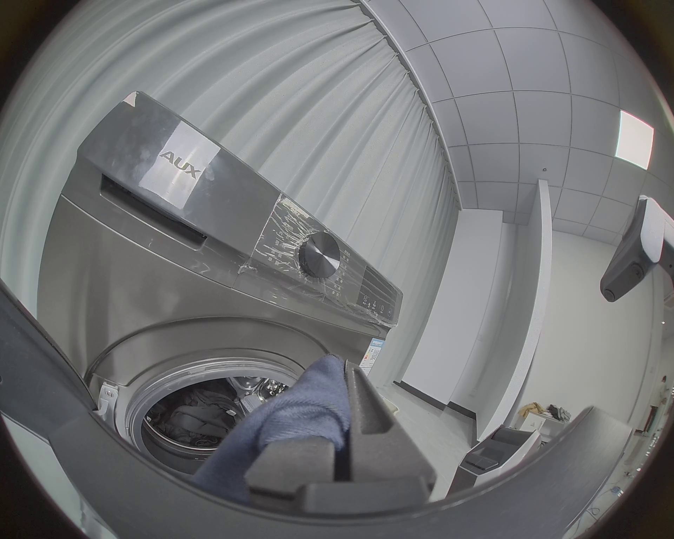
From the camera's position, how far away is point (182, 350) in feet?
0.527

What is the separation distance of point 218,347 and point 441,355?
105.16 inches

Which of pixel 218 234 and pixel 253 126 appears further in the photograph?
pixel 253 126

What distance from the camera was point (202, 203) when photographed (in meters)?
0.142

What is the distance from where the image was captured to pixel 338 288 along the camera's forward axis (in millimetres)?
278

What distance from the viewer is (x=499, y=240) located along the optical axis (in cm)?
221.3

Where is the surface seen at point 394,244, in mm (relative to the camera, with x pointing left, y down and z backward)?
(-448, -195, -1385)

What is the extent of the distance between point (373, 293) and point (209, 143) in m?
0.336

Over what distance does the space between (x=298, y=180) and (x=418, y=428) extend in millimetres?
2125

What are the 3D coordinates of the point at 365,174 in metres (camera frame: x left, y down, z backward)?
(-0.180, -0.597, -1.064)

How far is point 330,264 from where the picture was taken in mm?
245

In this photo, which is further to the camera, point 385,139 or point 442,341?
point 442,341

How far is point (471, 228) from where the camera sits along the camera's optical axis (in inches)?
99.20

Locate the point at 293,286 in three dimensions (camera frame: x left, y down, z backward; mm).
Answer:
(56, 21, -228)

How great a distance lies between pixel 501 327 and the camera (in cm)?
187.3

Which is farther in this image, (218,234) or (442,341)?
(442,341)

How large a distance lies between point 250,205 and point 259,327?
0.150 meters

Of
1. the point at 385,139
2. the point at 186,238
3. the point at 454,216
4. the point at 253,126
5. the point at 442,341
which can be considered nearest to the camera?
the point at 186,238

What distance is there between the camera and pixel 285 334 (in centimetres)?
24.8

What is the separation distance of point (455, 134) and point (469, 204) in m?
1.383

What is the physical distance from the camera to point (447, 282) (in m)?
2.437

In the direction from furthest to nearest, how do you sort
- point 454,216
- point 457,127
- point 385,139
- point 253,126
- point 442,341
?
point 454,216
point 442,341
point 457,127
point 385,139
point 253,126

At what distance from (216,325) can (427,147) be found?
2.243 meters
